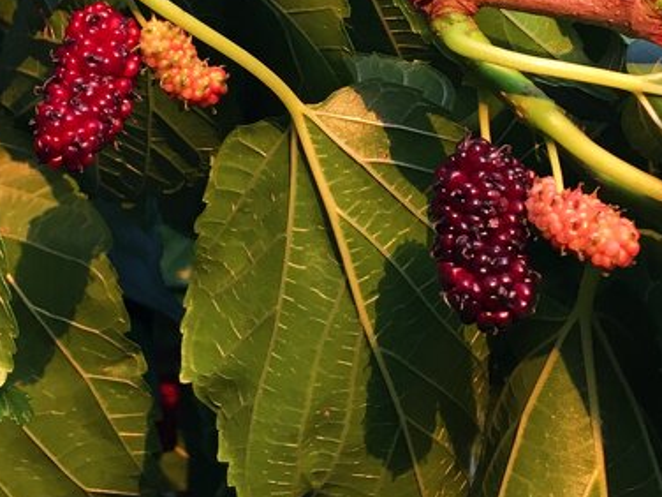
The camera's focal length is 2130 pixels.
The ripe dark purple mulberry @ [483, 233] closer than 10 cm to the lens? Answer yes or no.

no

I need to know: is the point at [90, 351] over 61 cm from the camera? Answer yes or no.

no

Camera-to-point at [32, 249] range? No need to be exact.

35 cm

